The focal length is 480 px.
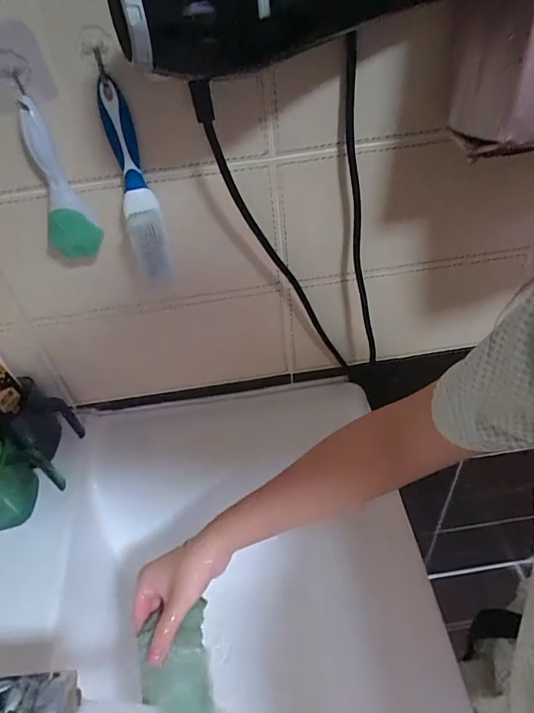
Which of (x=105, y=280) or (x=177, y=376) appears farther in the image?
(x=177, y=376)

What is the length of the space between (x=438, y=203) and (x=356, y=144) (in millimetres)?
124

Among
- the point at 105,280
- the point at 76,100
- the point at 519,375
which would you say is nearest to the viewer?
the point at 519,375

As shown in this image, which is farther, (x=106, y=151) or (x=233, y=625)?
(x=233, y=625)

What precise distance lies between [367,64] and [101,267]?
322mm

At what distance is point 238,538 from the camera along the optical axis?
47.4 cm

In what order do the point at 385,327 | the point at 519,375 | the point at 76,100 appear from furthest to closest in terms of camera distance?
the point at 385,327, the point at 76,100, the point at 519,375

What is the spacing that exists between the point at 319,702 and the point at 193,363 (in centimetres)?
40.9

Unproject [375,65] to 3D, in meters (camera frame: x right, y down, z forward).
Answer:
(0.092, -0.245, 0.394)

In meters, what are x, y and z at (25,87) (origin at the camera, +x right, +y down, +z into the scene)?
(-0.198, -0.220, 0.381)

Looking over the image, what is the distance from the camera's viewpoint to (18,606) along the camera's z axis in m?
0.559

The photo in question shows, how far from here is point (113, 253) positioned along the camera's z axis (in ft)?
1.615

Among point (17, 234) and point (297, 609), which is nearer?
point (17, 234)

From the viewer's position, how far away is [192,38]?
295 mm

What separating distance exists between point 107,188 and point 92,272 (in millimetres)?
103

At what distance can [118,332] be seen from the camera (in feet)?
1.909

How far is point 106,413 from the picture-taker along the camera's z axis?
2.201ft

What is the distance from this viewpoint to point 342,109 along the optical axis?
413 millimetres

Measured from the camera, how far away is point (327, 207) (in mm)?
496

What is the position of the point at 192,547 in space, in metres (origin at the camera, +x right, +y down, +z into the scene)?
(-0.074, 0.190, 0.478)

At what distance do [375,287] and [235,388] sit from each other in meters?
0.240

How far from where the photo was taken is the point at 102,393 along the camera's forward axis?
64.8 centimetres

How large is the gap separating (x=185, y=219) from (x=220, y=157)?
0.107 metres
